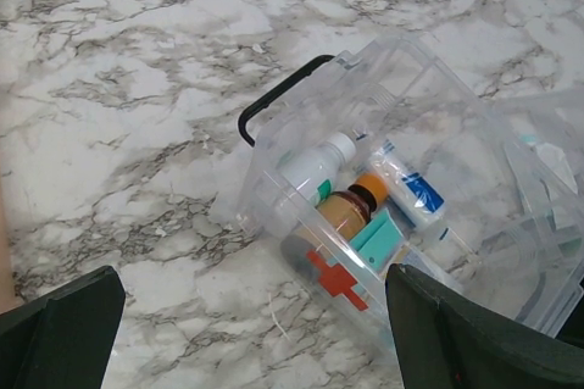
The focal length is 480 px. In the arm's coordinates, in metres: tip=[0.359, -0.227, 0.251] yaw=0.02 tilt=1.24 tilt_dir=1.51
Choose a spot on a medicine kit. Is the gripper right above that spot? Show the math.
Medicine kit: pixel (382, 167)
Where the gripper would land: (194, 346)
Offset right in the image ≈ 0.150 m
Offset up in the image ≈ 0.148 m
Image right, in the arm's axes = (cos(yaw), sin(yaw)) = (cos(0.02), sin(0.02)) = (1.000, 0.020)
Image up, in the arm's axes = (-sin(yaw), cos(yaw)) = (-0.020, 1.000)
Move = offset right · image right + offset up · image up = 0.150 · (1.000, 0.020) + 0.148 · (-0.020, 1.000) = (0.147, 0.151) m
Goal = tip + move = (0.359, -0.227) + (0.147, 0.151) = (0.506, -0.076) m
Distance to move = √(0.147² + 0.151²) = 0.211 m
Lined up (within 0.02 m)? 0.211 ≥ 0.02, so no
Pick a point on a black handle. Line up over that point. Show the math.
Black handle: pixel (254, 106)
Where the gripper would land: (194, 346)
Offset right in the image ≈ 0.028 m
Offset up in the image ≈ 0.161 m
Image right, in the arm's axes = (cos(yaw), sin(yaw)) = (cos(0.02), sin(0.02)) = (1.000, 0.020)
Image up, in the arm's axes = (-sin(yaw), cos(yaw)) = (-0.020, 1.000)
Move = offset right · image right + offset up · image up = 0.028 · (1.000, 0.020) + 0.161 · (-0.020, 1.000) = (0.025, 0.162) m
Goal = tip + move = (0.359, -0.227) + (0.025, 0.162) = (0.384, -0.065) m
Distance to move = √(0.025² + 0.162²) = 0.164 m
Lined up to begin with (within 0.02 m)? 0.164 ≥ 0.02, so no
